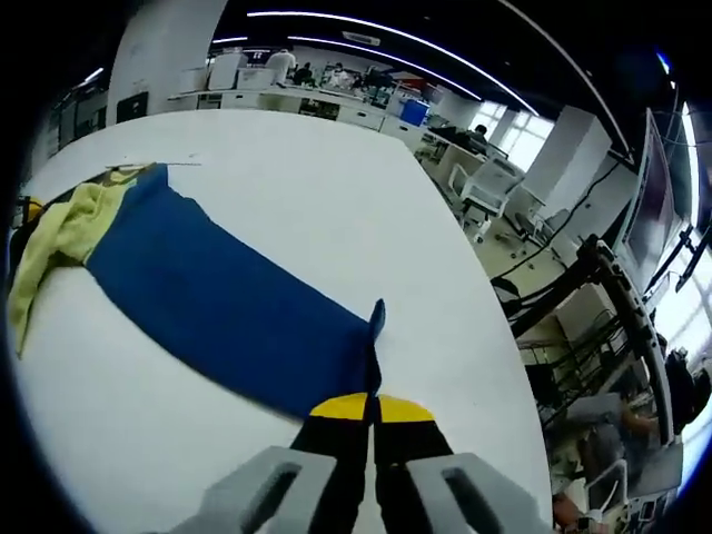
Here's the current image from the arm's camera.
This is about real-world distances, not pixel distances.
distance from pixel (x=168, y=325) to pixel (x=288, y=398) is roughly 98 mm
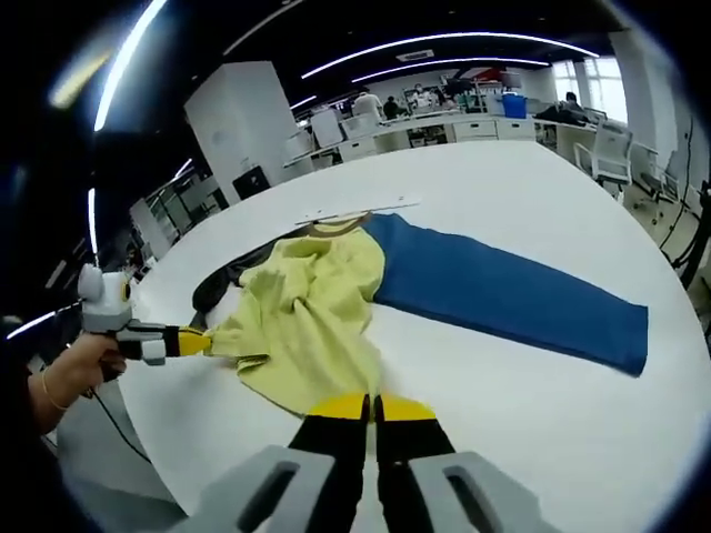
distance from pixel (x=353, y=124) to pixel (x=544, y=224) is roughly 2245 mm
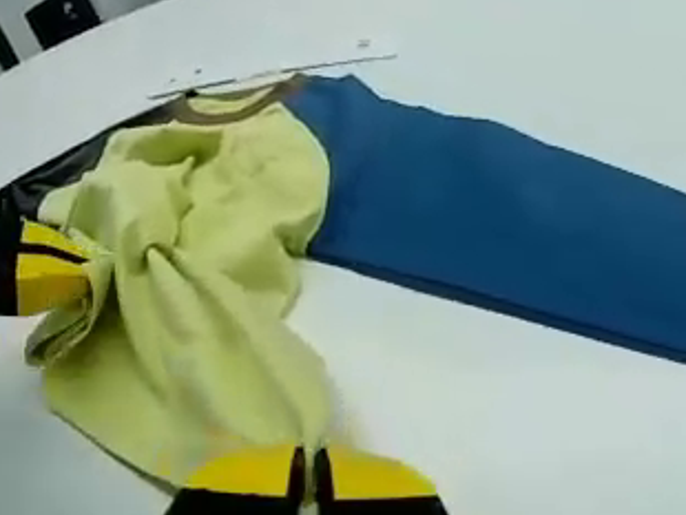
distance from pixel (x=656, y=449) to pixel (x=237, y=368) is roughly 165 mm
